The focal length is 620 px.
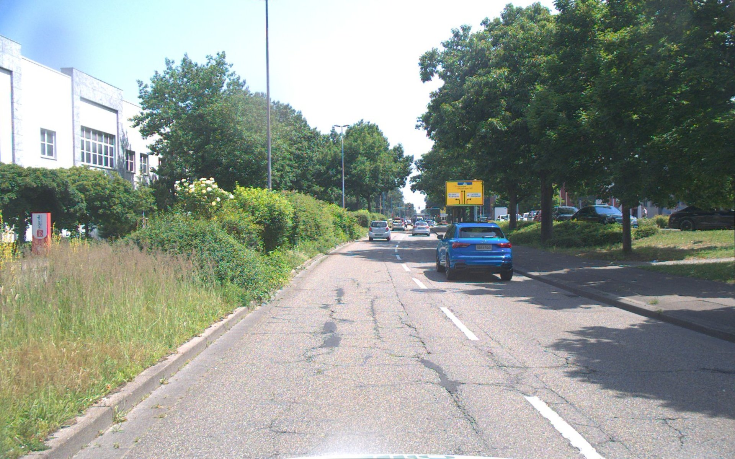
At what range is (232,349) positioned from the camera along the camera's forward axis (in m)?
7.40

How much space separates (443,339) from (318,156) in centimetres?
6829

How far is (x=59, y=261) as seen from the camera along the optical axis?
7.37 m

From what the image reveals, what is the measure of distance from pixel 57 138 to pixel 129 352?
47.3m

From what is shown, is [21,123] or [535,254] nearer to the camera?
[535,254]

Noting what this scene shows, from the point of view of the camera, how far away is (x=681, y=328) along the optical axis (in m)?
9.20

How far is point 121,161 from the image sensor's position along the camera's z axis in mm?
57035

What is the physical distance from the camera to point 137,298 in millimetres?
7361

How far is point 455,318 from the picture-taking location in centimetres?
1006

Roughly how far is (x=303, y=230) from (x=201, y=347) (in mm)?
17702

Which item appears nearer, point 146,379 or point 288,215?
point 146,379

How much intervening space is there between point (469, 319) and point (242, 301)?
149 inches

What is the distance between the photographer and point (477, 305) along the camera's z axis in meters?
11.6

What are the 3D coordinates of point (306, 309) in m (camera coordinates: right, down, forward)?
(-1.18, 1.40, 10.79)

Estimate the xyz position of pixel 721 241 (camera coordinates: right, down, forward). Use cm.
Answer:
(1299, 58, 2307)

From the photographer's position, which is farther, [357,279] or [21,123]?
[21,123]

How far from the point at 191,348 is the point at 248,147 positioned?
156ft

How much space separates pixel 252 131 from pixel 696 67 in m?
44.8

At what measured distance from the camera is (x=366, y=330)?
29.0 ft

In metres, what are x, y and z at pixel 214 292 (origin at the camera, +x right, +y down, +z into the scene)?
(-2.50, 1.00, 9.69)

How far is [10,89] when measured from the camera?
41.8 m

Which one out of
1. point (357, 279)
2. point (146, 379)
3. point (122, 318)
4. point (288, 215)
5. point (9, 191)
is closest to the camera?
point (146, 379)

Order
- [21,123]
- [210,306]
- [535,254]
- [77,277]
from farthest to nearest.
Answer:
1. [21,123]
2. [535,254]
3. [210,306]
4. [77,277]
